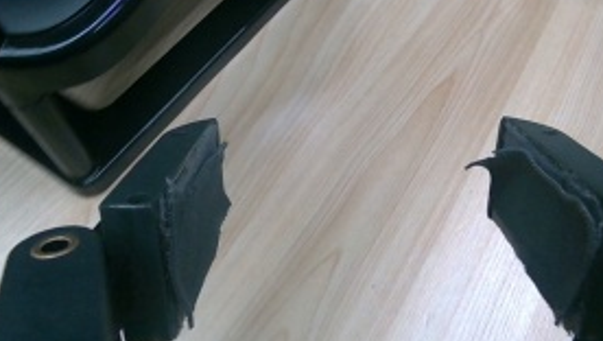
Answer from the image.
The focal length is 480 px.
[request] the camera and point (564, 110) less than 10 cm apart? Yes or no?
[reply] No
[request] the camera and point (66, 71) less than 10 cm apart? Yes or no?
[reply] No
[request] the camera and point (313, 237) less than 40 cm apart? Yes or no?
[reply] Yes
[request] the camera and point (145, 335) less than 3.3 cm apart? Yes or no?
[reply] No
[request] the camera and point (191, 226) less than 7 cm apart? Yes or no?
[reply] No
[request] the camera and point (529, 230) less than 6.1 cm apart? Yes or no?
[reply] No
